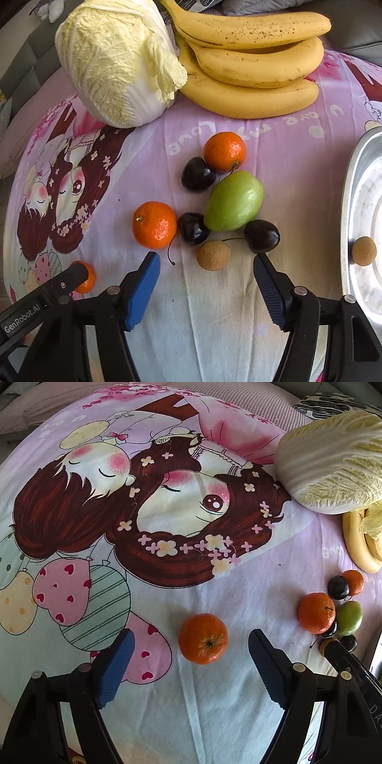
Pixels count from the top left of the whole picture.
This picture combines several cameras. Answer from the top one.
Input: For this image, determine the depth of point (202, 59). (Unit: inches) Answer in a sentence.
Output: In camera coordinates, point (202, 59) has a depth of 5.5 inches.
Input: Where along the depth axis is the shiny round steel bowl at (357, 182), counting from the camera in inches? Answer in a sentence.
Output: The range from the camera to the shiny round steel bowl at (357, 182) is 4.6 inches.
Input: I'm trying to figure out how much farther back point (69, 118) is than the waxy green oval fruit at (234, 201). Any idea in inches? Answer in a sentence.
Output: The distance from the camera to point (69, 118) minus the distance to the waxy green oval fruit at (234, 201) comes out to 6.7 inches.
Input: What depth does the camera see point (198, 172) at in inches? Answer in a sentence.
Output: In this image, the depth of point (198, 172) is roughly 6.0 inches.
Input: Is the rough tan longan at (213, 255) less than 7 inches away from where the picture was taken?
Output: yes
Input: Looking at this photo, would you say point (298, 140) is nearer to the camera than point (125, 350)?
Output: no
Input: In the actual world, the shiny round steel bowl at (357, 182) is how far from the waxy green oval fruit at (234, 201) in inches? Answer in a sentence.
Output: The waxy green oval fruit at (234, 201) lies at a distance from the shiny round steel bowl at (357, 182) of about 5.0 inches.
